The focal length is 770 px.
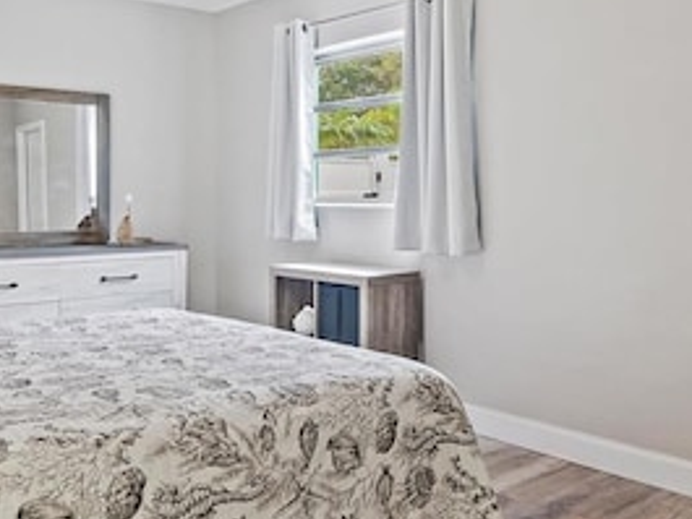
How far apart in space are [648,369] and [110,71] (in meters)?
3.82

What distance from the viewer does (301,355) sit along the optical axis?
212 centimetres

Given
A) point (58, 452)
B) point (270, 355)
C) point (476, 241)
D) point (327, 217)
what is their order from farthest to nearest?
point (327, 217) > point (476, 241) > point (270, 355) > point (58, 452)

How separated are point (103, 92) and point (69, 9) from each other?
0.56m

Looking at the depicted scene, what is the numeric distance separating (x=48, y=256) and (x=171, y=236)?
3.82ft

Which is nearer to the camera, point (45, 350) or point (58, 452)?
point (58, 452)

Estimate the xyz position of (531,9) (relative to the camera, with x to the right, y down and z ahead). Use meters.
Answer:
(0.87, -1.18, 3.59)

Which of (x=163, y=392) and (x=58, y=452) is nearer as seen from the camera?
(x=58, y=452)

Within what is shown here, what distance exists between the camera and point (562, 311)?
356cm

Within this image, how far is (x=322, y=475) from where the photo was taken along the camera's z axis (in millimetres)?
1740

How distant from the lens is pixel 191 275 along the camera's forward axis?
568cm

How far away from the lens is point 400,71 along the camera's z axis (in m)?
4.29

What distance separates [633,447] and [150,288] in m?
3.04

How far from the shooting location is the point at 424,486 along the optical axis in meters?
1.94

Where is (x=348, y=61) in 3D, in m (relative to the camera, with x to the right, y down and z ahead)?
(0.01, -1.20, 4.60)

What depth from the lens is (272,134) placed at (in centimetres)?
484

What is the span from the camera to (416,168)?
4063 millimetres

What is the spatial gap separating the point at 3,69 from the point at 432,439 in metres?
3.93

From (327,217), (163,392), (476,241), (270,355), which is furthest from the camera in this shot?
(327,217)

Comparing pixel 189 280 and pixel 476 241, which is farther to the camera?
pixel 189 280

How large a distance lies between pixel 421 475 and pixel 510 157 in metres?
2.16

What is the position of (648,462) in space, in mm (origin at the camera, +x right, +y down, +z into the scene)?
(1266, 849, 3256)

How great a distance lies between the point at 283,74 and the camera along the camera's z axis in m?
4.78
